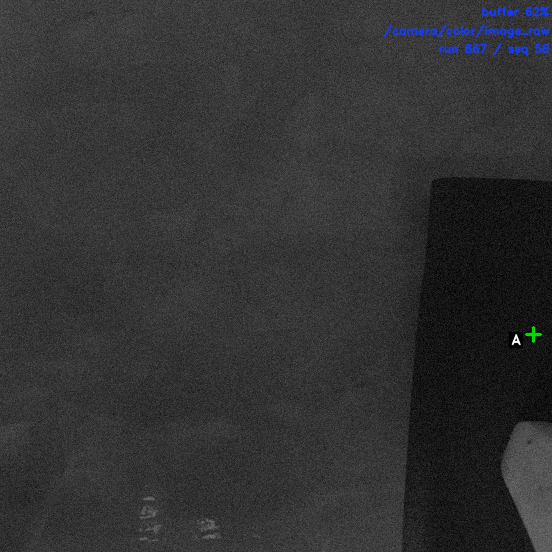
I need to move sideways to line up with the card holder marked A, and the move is 5.1 cm to the right.
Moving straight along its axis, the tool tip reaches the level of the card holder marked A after 0.7 cm.
